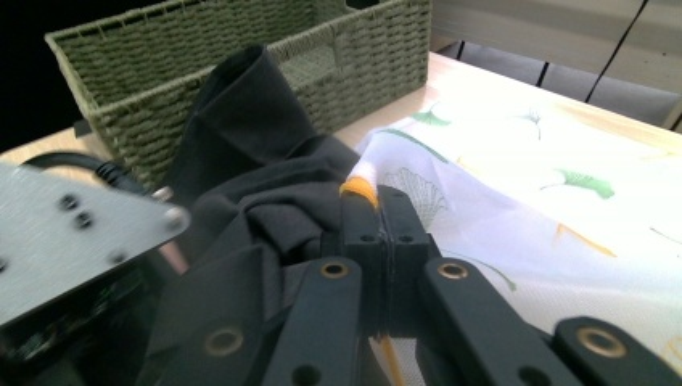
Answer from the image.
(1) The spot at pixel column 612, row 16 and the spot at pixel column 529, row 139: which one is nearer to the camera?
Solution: the spot at pixel column 529, row 139
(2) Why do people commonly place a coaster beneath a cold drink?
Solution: People commonly use a coaster to protect the surface below from moisture.
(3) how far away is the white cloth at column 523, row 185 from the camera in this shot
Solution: 12.7 in
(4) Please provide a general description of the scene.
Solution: A black gripper is holding the edge of a white fabric printed with green and yellow leaf-like shapes above a light-coloured table. A dark piece of fabric lies beside it, partly draped against a green woven basket. Part of a silver metal plate is visible on the left.
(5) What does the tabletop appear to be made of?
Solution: The tabletop appears to be made of light-coloured wood or a wood-like material.
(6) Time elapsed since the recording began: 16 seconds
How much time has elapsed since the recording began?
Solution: 16 seconds have elapsed since the recording began.
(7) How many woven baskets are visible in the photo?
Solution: There is one woven basket visible.
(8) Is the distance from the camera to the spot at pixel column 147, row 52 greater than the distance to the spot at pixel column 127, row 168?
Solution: yes
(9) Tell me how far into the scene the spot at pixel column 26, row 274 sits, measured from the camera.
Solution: 3.9 in
